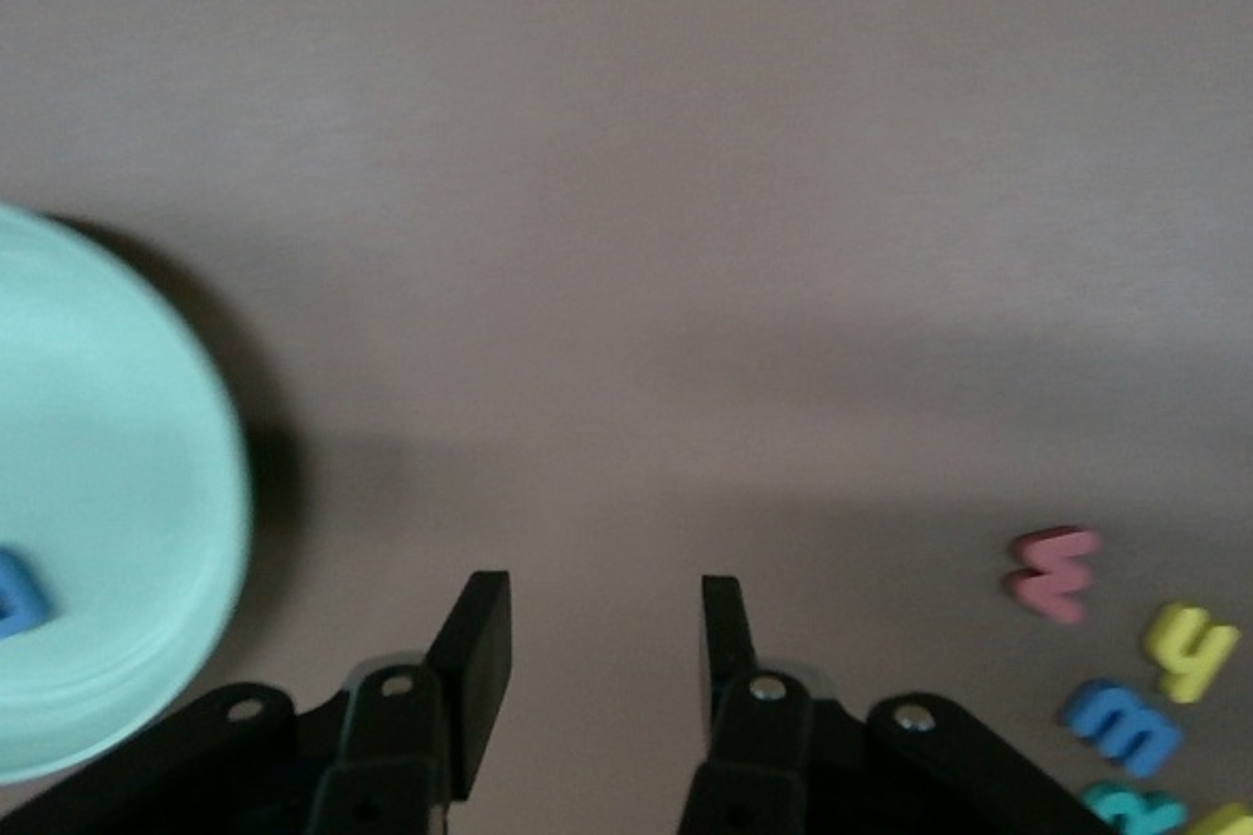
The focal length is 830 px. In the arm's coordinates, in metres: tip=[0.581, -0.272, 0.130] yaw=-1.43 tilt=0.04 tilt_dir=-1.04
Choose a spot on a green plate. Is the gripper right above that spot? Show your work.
Green plate: pixel (105, 452)
Going straight down, the gripper lands at: (614, 477)
Error right in the image ~ -0.180 m
Error up in the image ~ 0.013 m
Image right, in the arm's axes = (cos(yaw), sin(yaw)) = (cos(-1.43), sin(-1.43)) = (0.140, -0.990)
Image up, in the arm's axes = (-sin(yaw), cos(yaw)) = (0.990, 0.140)
Move = error right * image right + error up * image up = -0.180 * (0.140, -0.990) + 0.013 * (0.990, 0.140) = (-0.012, 0.180) m
Goal = tip + move = (0.581, -0.272) + (-0.012, 0.180) = (0.569, -0.092) m
Distance to move = sqrt((-0.012)**2 + 0.180**2) = 0.180 m
Lined up (within 0.02 m)? 0.180 >= 0.02, so no
